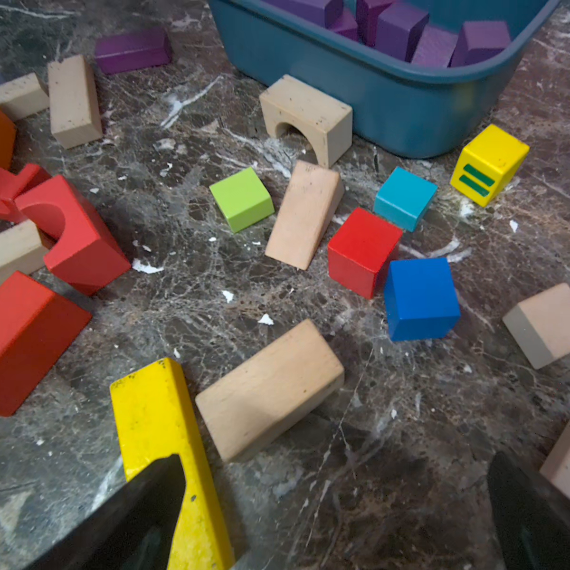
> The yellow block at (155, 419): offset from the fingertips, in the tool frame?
left: 8.2 cm; down: 2.6 cm; forward: 4.4 cm
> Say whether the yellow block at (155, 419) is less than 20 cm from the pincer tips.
yes
